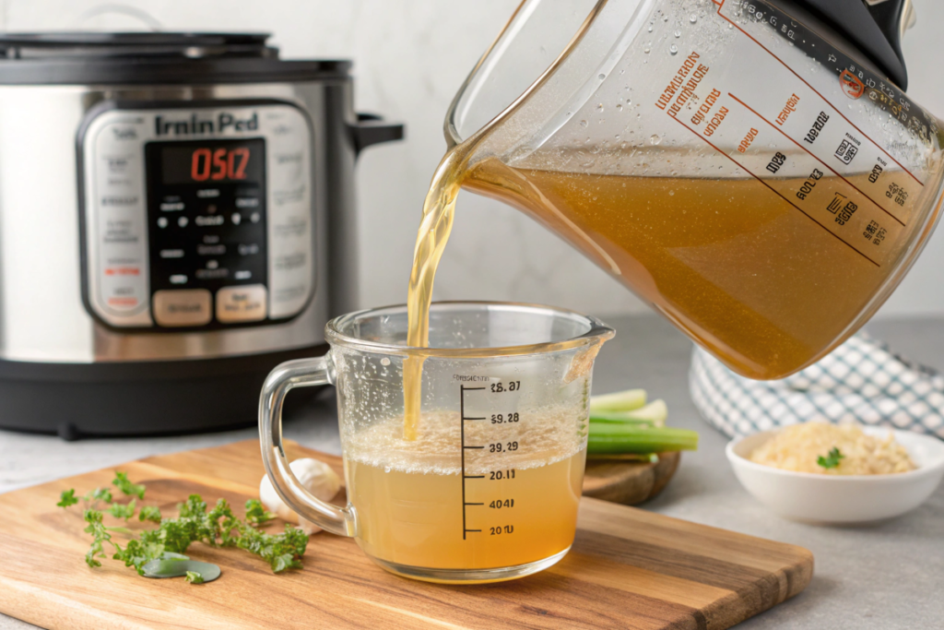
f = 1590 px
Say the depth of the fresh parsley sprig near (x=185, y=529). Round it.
roughly 25 in
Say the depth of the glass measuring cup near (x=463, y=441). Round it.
roughly 23 in
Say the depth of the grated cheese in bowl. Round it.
roughly 28 in
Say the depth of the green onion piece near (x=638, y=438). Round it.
roughly 29 in
